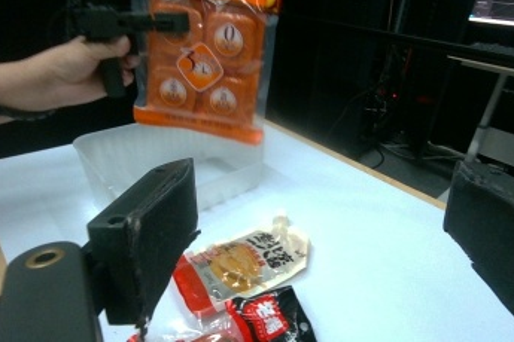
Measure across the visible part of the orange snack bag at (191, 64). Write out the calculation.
Physical size ≈ 16.5 cm
Edge pixels: (143, 64), (270, 64)
Size in pixels = 270 - 143 = 127 px
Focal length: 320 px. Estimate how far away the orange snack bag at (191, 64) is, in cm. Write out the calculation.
Depth = focal length * physical size / size in pixels = 320 * 16.5 / 127 = 41.6 cm
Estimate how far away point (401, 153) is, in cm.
207.0
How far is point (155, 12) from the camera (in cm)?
39.3
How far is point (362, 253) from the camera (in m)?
0.412
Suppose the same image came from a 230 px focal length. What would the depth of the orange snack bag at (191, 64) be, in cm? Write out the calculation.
Depth = focal length * physical size / size in pixels = 230 * 16.5 / 127 = 29.9 cm
